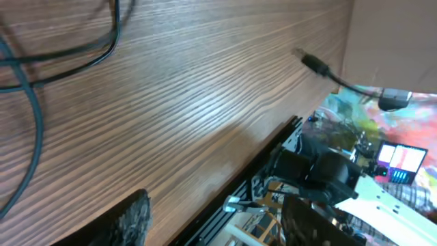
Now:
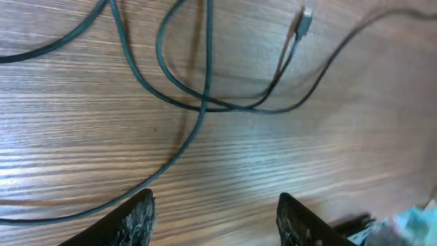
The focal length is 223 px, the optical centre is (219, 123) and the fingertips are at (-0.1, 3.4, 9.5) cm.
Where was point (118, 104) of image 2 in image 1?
out of view
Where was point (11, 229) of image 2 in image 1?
out of view
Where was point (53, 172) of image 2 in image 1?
out of view
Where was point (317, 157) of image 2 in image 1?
[219, 85]
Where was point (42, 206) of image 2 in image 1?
out of view
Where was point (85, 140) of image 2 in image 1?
out of view
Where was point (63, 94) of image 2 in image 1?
out of view
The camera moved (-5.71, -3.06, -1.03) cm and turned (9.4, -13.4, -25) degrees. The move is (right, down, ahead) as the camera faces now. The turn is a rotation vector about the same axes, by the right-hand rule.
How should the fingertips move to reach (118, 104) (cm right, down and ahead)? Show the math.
In image 1: out of view, so can't triangulate
Depth ≈ 15.9 cm
Right of the camera = (x - centre x) * depth / focal length = (118 - 219) * 15.9 / 223 = -7.2 cm
Down from the camera = (y - centre y) * depth / focal length = (104 - 123) * 15.9 / 223 = -1.4 cm
Offset = (right, down, depth) - fingertips = (-7.2, -1.4, 15.9) - (-0.1, 3.4, 9.5) = (-7.1, -4.8, 6.4) cm
Between the fingers? no
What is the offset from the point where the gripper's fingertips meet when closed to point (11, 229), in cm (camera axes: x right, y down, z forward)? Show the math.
In image 1: out of view, so can't triangulate
Depth ≈ 16.3 cm
Right of the camera ≈ -15.4 cm
Down from the camera ≈ 7.9 cm
Offset = (right, down, depth) - fingertips = (-15.4, 7.9, 16.3) - (-0.1, 3.4, 9.5) = (-15.3, 4.5, 6.8) cm
Between the fingers? no
